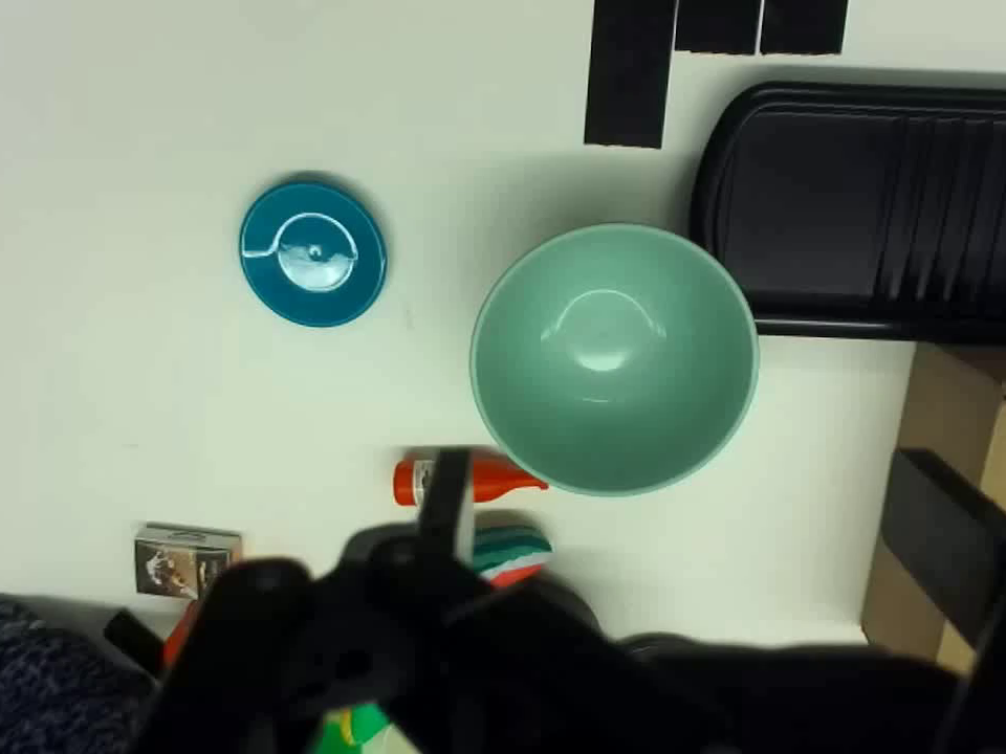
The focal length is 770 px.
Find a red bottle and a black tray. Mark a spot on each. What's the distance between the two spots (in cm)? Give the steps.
Red bottle: at (491, 479), depth ~ 54.2 cm
Black tray: at (902, 211), depth ~ 48.8 cm
Offset in the image plane ~ 31.7 cm
Depth offset = 54.2 - 48.8 = 5.4 cm
Total distance = sqrt(offset in the image plane**2 + depth offset**2) = sqrt(31.7**2 + 5.4**2) = 32.2 cm
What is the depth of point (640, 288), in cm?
49.8
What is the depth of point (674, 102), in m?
0.48
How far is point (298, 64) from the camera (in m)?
0.48
